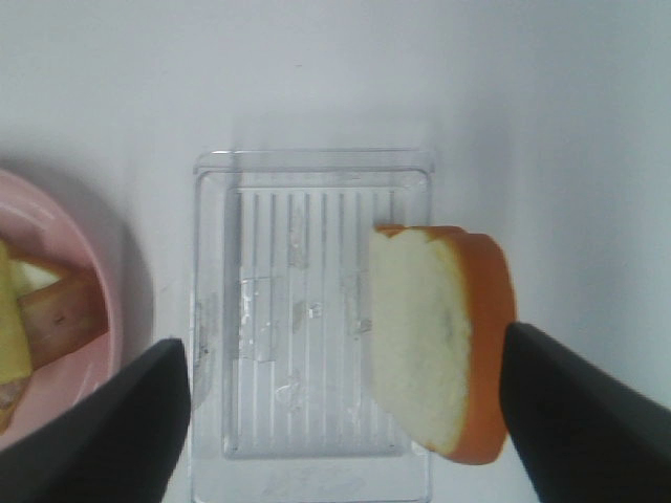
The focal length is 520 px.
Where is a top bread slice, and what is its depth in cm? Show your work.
Location: (444, 299)
Edges: (442, 227), (442, 455)
Span in pixels = 455 - 227 = 228 px
True span: about 9.8 cm
Distance = focal length * true span / span in pixels = 520 * 9.8 / 228 = 22.4 cm
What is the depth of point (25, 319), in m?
0.303
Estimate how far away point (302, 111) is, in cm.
34.0
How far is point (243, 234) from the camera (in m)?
0.339
